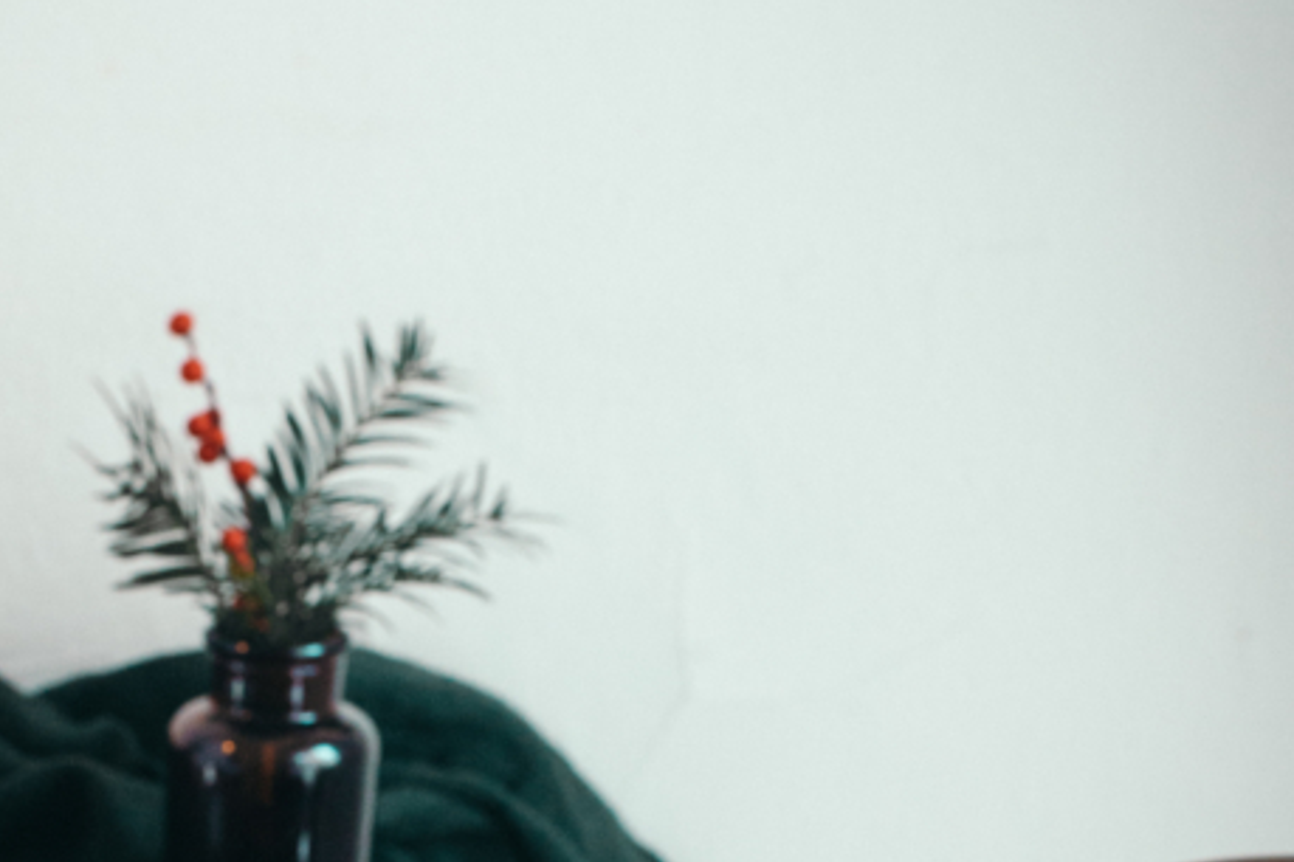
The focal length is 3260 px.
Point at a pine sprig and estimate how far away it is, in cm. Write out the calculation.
Pixel: (303, 500)
Opposite edges: (108, 519), (506, 488)
Size in pixels = √((506 − 108)² + (519 − 488)²) = 399 px
Real size ≈ 13.6 cm
Depth = focal length × real size / size in pixels = 3260 × 13.6 / 399 = 111.1 cm
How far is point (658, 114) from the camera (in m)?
1.400
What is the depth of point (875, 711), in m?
1.485
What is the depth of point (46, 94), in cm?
134.7
